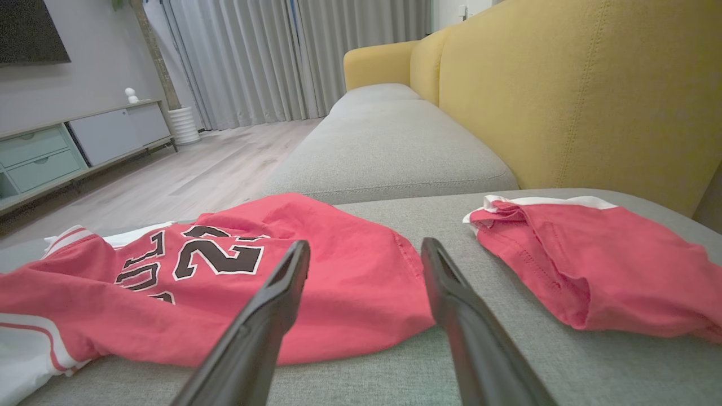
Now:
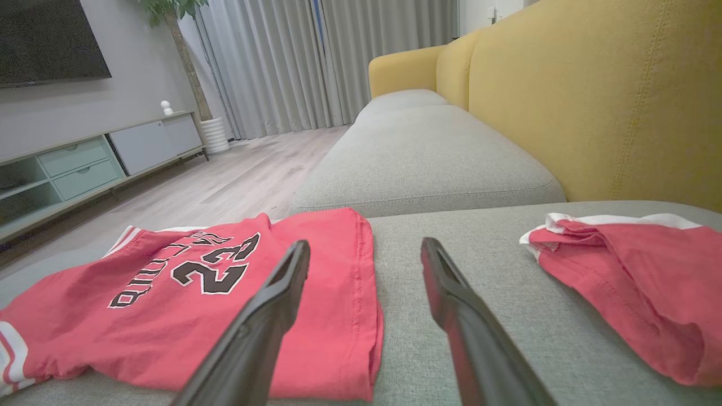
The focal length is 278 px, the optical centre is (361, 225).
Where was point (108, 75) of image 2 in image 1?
[67, 60]
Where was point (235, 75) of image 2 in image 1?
[205, 63]
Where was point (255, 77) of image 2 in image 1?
[226, 66]
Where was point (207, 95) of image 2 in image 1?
[176, 83]
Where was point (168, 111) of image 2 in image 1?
[133, 99]
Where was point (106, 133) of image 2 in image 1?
[65, 121]
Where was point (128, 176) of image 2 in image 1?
[91, 167]
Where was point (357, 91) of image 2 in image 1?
[332, 84]
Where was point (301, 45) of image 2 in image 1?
[275, 35]
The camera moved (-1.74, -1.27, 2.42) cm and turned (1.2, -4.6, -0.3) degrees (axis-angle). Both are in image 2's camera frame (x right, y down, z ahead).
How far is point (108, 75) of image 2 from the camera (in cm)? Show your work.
In image 1: (67, 60)
Lens distortion: too large to triangulate
Depth ~ 207.1 cm
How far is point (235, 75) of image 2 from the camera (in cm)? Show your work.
In image 1: (205, 63)
Lens distortion: small
Without the rotation = (205, 63) rotated by (-1.2, 4.6, 0.3) degrees = (236, 76)
Disparity in x = 236 - 235 = 1 px, too small to triangulate
Depth ~ 341.1 cm
